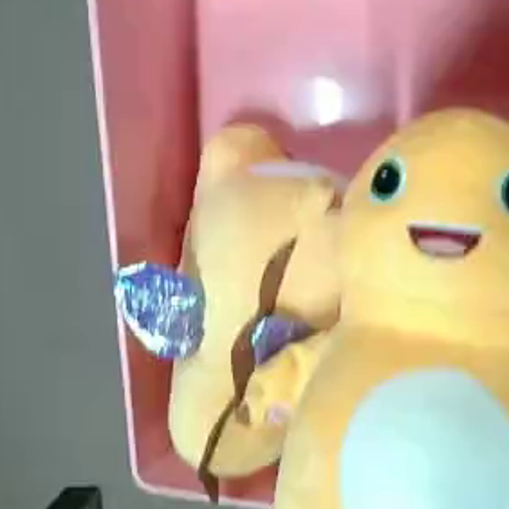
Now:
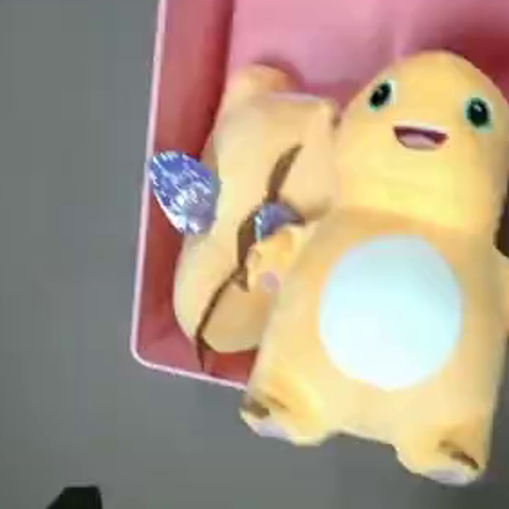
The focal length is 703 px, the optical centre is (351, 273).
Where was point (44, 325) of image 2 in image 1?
[43, 424]
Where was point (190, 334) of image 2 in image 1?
[193, 467]
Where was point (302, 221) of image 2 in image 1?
[308, 333]
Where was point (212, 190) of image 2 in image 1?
[195, 302]
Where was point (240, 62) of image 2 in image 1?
[214, 118]
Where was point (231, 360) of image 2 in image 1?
[247, 483]
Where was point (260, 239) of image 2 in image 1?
[259, 365]
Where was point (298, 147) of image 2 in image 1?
[293, 241]
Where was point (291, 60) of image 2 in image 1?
[275, 106]
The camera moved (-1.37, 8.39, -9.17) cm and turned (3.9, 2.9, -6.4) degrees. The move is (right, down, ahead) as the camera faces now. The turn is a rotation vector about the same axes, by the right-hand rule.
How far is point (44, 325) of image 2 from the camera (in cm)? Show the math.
Match in image 1: (43, 424)
Lens distortion: small
Without the rotation = (43, 424) rotated by (-3.9, -2.9, 6.4) degrees = (-24, 440)
Shift in y = 440 - 325 = 115 px
Pixels from centre = 440 - 273 = 167 px
Depth = (focal length × move down - pixels from centre × move ahead) / shift = (703 × 8.39 - 167 × (-9.17)) / 115 = (5898.17 - (-1531.39)) / 115 = 7429.56 / 115 = 64.6 cm
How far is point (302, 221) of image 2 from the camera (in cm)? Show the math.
Match in image 1: (308, 333)
Lens distortion: small
Without the rotation = (308, 333) rotated by (-3.9, -2.9, 6.4) degrees = (263, 375)
Shift in y = 375 - 221 = 154 px
Pixels from centre = 375 - 273 = 102 px
Depth = (focal length × move down - pixels from centre × move ahead) / shift = (703 × 8.39 - 102 × (-9.17)) / 154 = (5898.17 - (-935.34)) / 154 = 6833.51 / 154 = 44.4 cm
